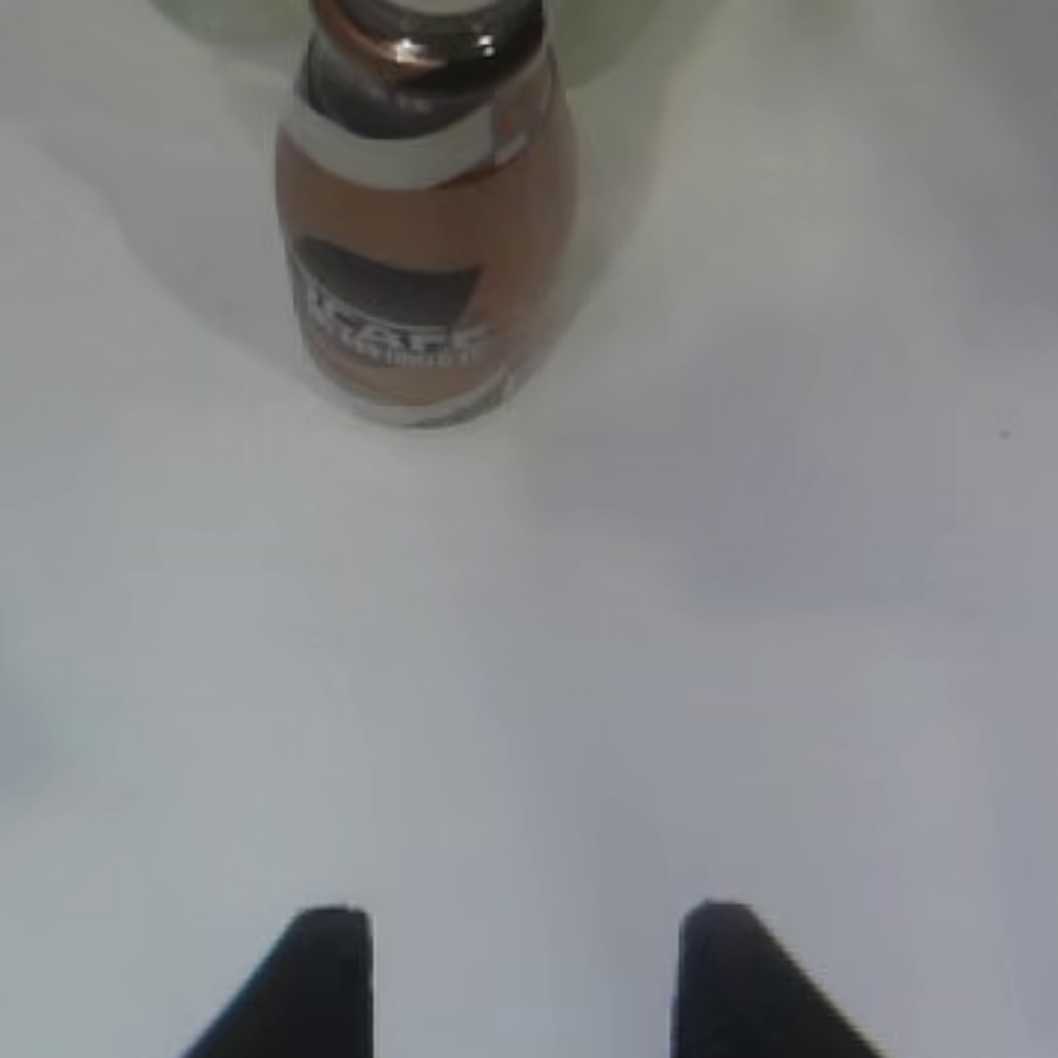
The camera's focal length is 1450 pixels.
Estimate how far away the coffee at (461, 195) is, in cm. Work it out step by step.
True size ~ 5.5 cm
Endpoints: (277, 195), (576, 195)
Size in pixels = 576 - 277 = 299 px
Depth = focal length * true size / size in pixels = 1450 * 5.5 / 299 = 26.7 cm
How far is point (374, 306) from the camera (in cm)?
27.4
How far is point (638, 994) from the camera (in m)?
0.326
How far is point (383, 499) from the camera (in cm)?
34.2
